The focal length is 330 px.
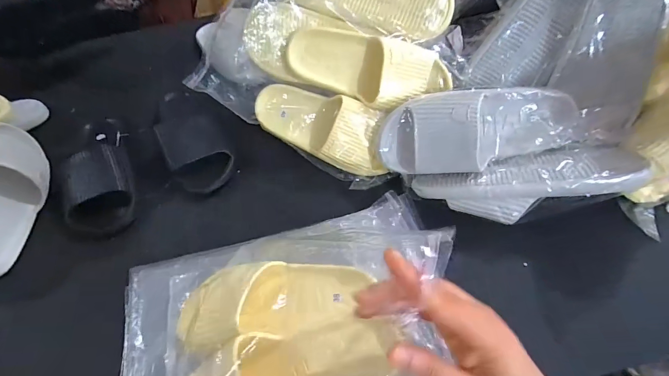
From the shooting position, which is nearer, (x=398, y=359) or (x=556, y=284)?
(x=398, y=359)

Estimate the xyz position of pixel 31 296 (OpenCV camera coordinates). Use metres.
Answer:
(-0.419, 0.150, 0.460)

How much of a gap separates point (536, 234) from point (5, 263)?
79.1 cm

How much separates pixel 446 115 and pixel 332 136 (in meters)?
0.16

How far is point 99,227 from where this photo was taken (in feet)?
1.66

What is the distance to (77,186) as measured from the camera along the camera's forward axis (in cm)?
51.5

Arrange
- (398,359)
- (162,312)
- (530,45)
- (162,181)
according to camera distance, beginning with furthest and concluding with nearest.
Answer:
(162,181)
(530,45)
(162,312)
(398,359)

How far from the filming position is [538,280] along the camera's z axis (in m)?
0.53

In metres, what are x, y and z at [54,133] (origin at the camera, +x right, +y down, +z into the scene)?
(-0.548, -0.106, 0.651)

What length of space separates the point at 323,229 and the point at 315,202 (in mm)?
125

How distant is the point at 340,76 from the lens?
50.3cm

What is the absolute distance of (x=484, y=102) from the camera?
442 millimetres

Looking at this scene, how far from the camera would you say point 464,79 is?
0.51m

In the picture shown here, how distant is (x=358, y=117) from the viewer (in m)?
0.48

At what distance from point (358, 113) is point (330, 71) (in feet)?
0.28

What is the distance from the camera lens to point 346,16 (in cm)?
47.2

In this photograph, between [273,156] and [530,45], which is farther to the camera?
[273,156]

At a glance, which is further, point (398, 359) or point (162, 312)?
point (162, 312)

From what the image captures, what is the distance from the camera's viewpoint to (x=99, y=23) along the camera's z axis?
2.603ft

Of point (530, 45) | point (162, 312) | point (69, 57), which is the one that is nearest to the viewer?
point (162, 312)

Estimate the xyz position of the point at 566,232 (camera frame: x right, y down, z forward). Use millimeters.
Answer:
(341, 65, 488)

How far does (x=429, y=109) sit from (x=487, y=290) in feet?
1.12

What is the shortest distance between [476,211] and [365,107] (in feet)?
0.69
